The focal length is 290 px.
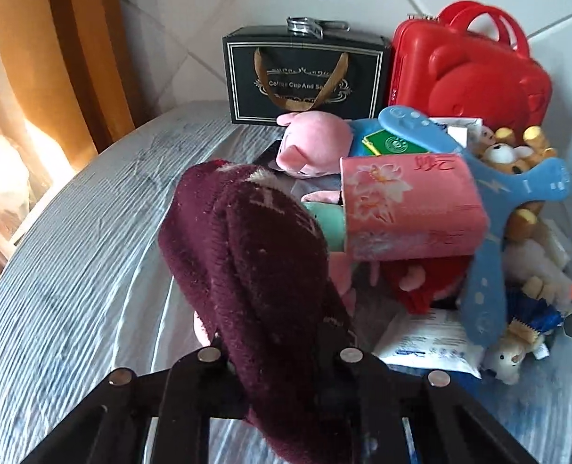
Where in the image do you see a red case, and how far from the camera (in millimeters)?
[467, 68], 309 millimeters

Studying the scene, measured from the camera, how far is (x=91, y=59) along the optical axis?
42.6cm

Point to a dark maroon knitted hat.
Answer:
(259, 266)

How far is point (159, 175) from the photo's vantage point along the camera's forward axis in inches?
16.64

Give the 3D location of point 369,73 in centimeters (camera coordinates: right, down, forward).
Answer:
(13.4, -25.1, 39.8)

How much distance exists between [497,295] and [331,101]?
0.389 m

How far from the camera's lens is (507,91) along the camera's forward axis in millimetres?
307

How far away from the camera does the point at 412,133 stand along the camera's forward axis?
10.26 inches

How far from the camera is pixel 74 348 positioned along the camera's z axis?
240mm

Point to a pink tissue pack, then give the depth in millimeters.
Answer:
[410, 209], 196 millimeters

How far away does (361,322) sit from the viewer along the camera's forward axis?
0.277m

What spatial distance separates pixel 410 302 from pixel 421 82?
1.045 feet

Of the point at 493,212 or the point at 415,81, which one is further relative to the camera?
the point at 415,81

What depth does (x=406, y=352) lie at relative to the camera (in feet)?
0.749

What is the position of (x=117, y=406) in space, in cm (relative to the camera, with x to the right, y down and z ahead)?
(-4.1, 4.3, 5.2)

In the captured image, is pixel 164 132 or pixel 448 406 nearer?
pixel 448 406

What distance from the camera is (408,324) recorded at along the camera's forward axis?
0.828ft

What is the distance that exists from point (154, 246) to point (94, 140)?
1.444 feet

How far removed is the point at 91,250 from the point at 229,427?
0.285 meters

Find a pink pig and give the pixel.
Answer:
[311,139]

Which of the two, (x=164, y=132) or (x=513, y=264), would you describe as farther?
(x=164, y=132)
